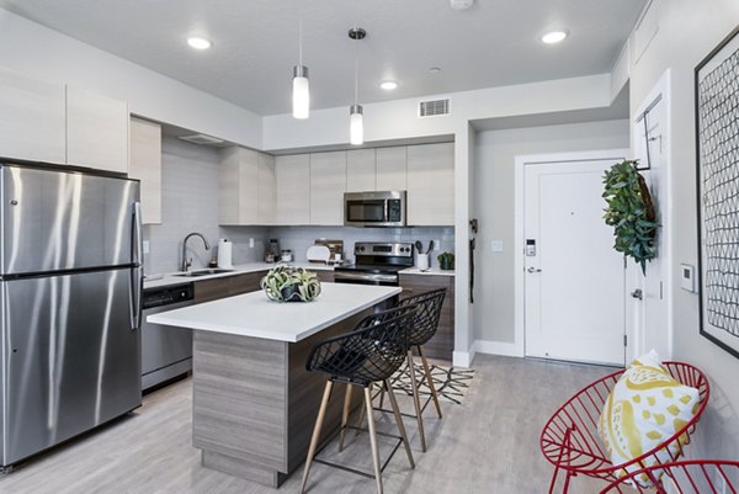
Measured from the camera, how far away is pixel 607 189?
93.4 inches

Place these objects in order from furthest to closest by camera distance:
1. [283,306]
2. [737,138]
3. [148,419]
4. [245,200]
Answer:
[245,200], [148,419], [283,306], [737,138]

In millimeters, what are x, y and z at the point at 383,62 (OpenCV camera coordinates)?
(111, -1447, 3307)

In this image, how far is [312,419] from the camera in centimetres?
232

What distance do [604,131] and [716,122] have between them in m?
2.91

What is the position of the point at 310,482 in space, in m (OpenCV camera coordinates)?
(-0.30, 1.21, 2.17)

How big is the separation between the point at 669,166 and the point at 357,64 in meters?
2.31

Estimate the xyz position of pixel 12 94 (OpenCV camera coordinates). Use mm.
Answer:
(-2015, -863, 2385)

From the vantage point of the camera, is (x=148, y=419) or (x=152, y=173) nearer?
(x=148, y=419)

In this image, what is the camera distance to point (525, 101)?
12.4ft

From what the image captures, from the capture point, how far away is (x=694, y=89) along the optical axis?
1.60 metres

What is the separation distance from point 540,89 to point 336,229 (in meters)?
2.75

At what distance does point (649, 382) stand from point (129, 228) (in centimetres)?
299

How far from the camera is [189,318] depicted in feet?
6.74

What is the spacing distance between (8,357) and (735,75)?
3315 mm

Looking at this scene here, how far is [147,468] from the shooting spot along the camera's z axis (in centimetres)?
231

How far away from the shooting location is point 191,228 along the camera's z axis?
14.5 ft

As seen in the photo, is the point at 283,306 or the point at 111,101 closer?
the point at 283,306

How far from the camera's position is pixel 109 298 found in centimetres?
271

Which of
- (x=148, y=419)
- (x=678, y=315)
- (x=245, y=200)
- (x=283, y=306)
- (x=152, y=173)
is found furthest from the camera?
(x=245, y=200)

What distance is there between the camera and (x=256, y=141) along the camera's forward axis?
15.7ft

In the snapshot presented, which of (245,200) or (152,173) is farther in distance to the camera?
(245,200)

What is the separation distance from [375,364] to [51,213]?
200 centimetres
